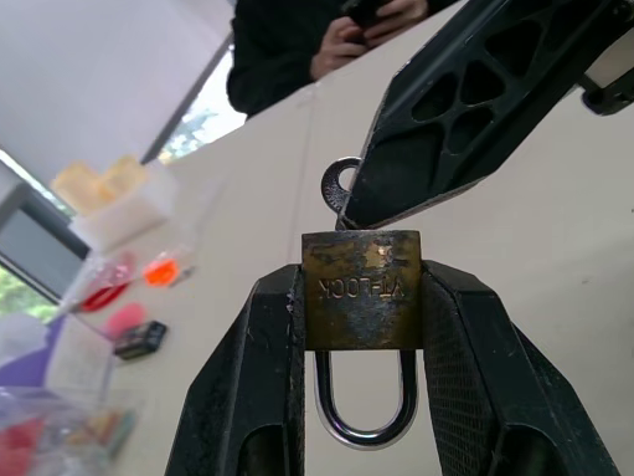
Depth estimate for pixel 465,144, please. Roughly is fine. Answer in a sentence.
The camera is separated from pixel 465,144 by 10 cm.

How far does the camera sit from pixel 452,328? Roughly is fine. Answer in a sentence.
The depth of pixel 452,328 is 7 cm.

Please report the distance between the lens and pixel 566,282. Roughly is fine. Answer in a sentence.
From where the picture was taken, pixel 566,282 is about 25 cm away.

Are the camera and pixel 66,382 separated by more than 60 cm? Answer yes or no.
No.

Could you work out the distance between pixel 135,446 and pixel 452,328? Roughly is fine. Answer in a sentence.
Pixel 135,446 and pixel 452,328 are 33 cm apart.

Depth estimate for pixel 501,336, please. Roughly is fine. Answer in a sentence.
Pixel 501,336 appears at a camera distance of 7 cm.

